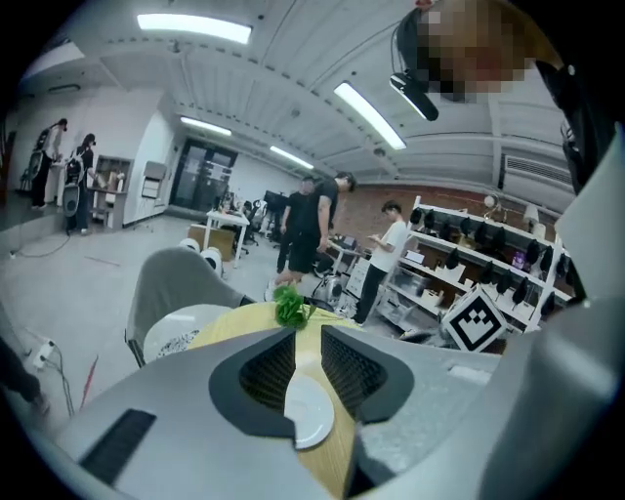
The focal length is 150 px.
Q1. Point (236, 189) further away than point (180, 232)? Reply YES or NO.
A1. YES

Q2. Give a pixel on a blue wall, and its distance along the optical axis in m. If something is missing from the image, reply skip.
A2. skip

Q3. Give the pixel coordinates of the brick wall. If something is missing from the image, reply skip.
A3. (366, 211)

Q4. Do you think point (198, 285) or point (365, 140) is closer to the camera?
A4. Point (198, 285)

